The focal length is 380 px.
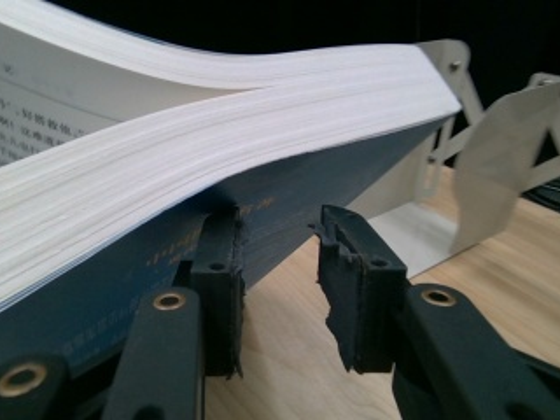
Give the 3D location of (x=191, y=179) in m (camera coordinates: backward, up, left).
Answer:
(-0.082, 0.007, 0.019)

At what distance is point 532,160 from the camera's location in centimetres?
32.1

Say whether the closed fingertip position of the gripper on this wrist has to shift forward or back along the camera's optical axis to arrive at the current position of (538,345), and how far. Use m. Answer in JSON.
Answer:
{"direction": "forward", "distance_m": 0.169}

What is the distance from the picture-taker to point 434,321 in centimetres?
6.5

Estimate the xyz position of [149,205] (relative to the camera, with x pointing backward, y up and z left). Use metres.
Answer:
(-0.078, 0.001, 0.028)

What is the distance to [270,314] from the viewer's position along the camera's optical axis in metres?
0.30

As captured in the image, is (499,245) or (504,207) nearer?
(504,207)

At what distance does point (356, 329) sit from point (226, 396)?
0.20 metres

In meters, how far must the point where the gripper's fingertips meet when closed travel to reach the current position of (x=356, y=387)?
0.18

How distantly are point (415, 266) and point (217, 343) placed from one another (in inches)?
12.08

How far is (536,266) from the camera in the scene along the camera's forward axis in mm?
351

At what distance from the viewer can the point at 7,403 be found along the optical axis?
0.150 feet

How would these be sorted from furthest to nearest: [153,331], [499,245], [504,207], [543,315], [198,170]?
[499,245], [504,207], [543,315], [198,170], [153,331]

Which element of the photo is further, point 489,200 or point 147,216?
point 489,200

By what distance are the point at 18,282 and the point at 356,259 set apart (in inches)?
2.63

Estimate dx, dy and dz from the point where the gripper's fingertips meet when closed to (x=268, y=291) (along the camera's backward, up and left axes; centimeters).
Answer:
(-21.1, -6.3, 0.9)

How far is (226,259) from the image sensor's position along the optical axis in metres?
0.07

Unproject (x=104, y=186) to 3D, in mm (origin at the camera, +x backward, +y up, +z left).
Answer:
(-78, 5, 37)

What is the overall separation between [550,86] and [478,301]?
166 mm

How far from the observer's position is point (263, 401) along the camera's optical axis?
0.24 m

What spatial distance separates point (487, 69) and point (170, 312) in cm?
79.8

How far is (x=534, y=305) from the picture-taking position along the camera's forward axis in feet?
1.03

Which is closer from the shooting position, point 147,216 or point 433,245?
point 147,216

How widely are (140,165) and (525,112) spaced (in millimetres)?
288

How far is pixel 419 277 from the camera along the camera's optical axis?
1.113 ft

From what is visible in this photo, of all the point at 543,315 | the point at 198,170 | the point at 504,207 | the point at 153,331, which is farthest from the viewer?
the point at 504,207

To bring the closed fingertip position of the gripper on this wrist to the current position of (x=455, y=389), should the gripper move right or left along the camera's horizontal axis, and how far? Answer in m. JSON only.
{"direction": "right", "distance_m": 0.024}
